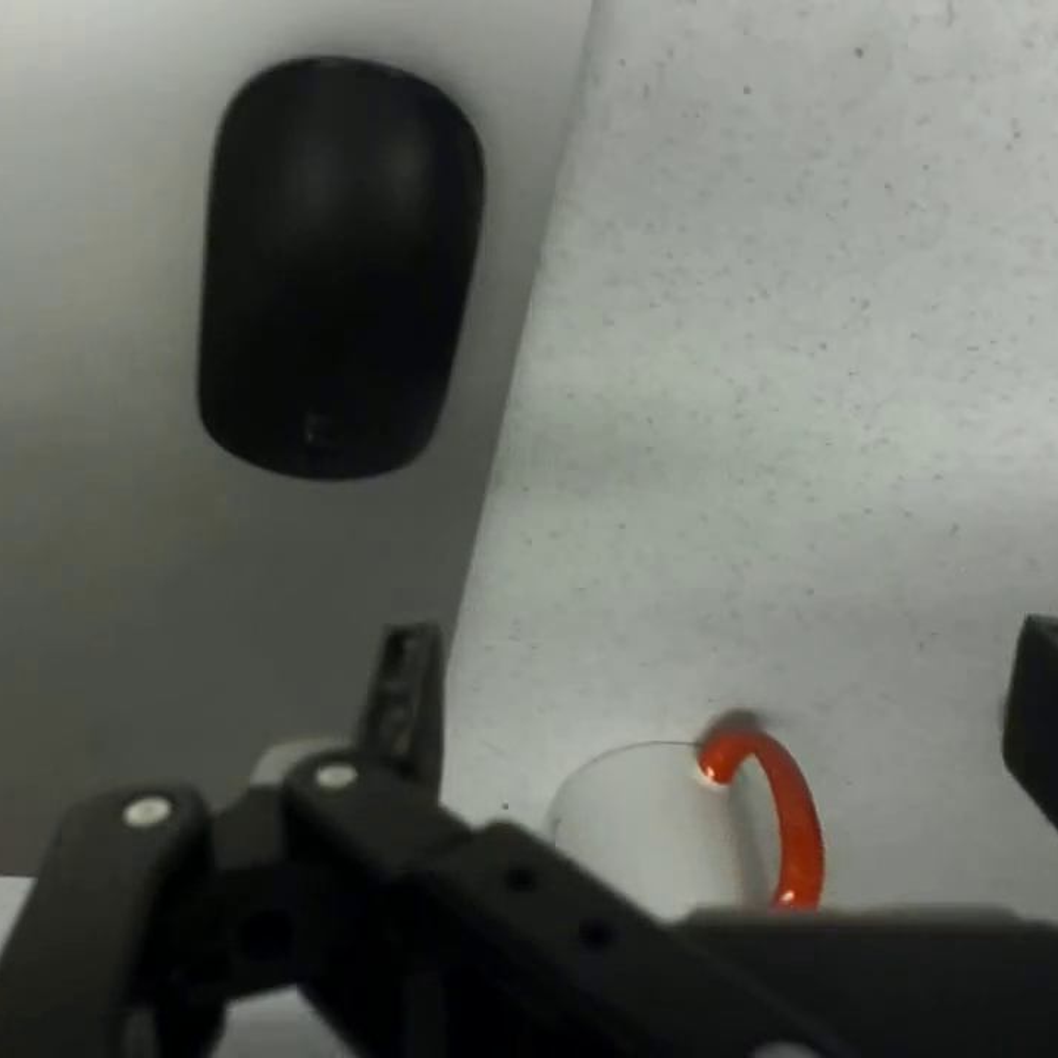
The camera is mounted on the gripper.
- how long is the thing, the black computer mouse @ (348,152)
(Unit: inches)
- ~4.3 inches
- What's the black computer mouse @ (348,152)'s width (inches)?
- ~2.4 inches
